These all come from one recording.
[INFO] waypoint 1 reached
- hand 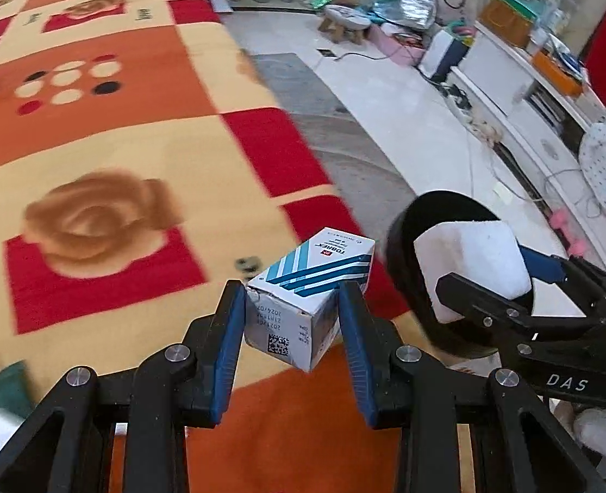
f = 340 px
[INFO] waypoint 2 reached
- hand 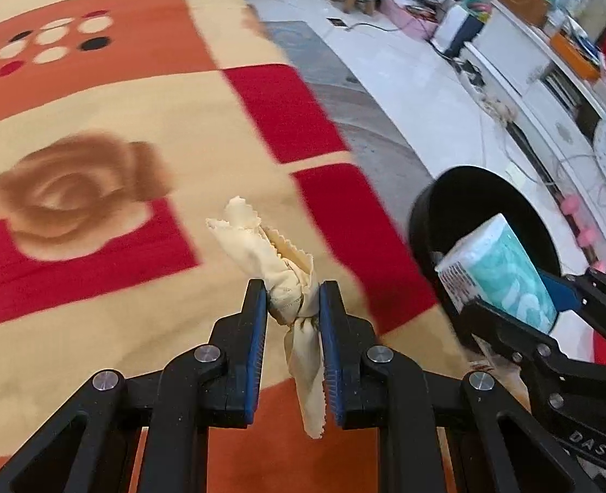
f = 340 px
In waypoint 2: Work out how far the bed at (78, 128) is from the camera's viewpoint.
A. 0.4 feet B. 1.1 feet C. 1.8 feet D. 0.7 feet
D
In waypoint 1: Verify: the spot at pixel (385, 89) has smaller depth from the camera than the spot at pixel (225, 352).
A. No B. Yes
A
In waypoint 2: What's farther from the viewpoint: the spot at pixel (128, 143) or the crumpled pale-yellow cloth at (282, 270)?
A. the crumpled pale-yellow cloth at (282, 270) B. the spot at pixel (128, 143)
B
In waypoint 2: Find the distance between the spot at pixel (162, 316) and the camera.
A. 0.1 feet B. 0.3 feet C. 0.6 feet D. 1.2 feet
C
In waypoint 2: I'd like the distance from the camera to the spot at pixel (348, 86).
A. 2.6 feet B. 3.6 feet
B
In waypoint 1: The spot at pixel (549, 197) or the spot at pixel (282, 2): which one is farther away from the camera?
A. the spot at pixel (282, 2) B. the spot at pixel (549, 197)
A
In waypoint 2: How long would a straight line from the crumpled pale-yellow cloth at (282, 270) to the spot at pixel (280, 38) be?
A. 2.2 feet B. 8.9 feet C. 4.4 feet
C
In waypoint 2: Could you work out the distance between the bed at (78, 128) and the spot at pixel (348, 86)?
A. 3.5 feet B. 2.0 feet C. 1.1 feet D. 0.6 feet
A
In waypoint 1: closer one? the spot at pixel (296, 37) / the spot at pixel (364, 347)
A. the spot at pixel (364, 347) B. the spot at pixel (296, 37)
A
